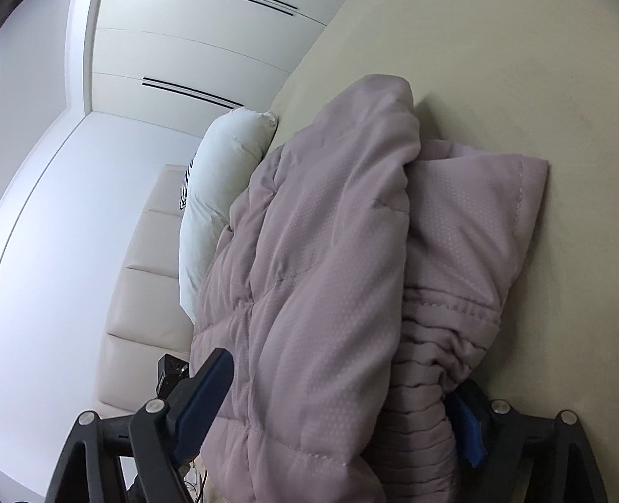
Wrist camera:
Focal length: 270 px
Point [253, 98] is less than 0.94 m from camera, true? Reply YES or NO. -> NO
Point [468, 405]: less than 0.03 m from camera? Reply YES or NO. -> NO
Is it point [95, 311] or the white pillow at pixel [218, 190] that's closer to the camera? -> the white pillow at pixel [218, 190]
